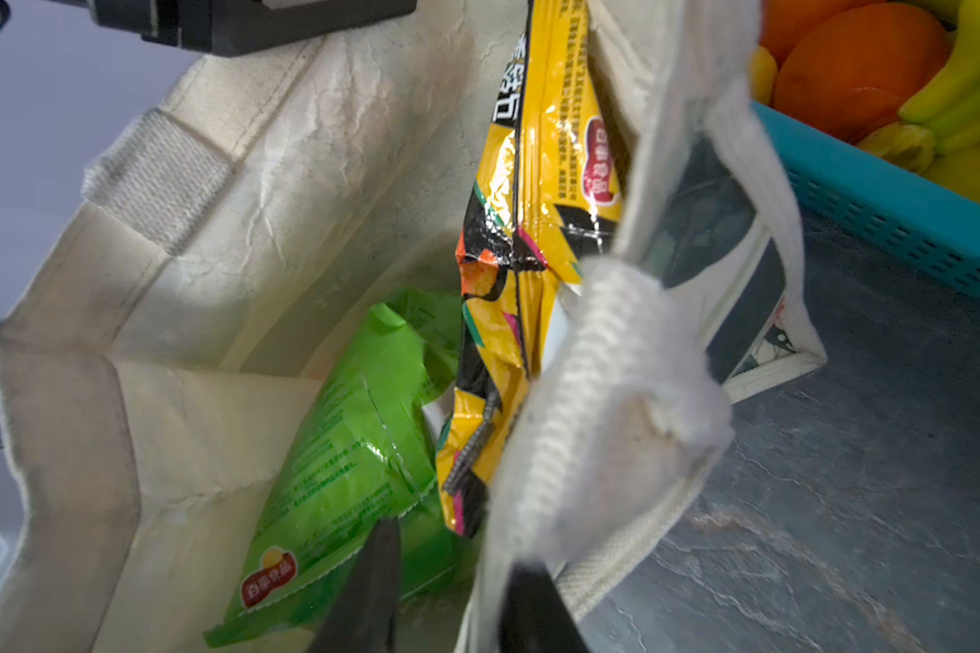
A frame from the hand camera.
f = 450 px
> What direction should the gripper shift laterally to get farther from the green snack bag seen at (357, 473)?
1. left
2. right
2
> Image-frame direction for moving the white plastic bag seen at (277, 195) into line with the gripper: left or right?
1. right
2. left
1
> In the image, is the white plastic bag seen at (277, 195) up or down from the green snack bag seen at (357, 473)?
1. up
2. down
1
